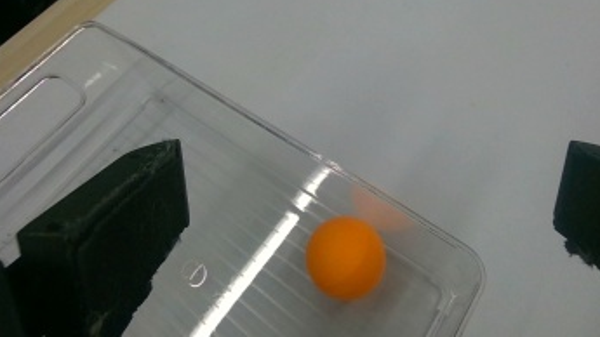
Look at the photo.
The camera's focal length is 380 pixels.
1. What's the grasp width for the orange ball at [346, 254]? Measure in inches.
I'd estimate 1.5 in.
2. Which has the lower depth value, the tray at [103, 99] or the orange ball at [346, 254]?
That would be the orange ball.
